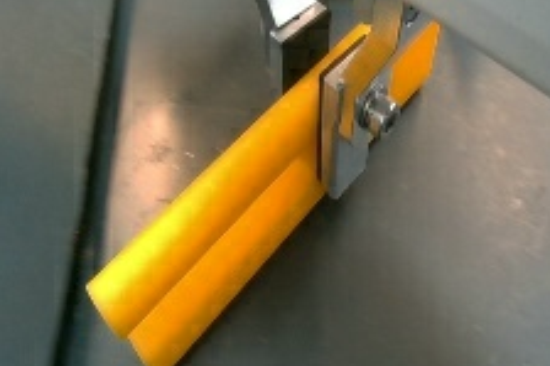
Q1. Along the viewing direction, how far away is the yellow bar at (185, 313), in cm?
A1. 11.4 centimetres

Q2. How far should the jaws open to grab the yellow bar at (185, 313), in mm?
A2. 16 millimetres

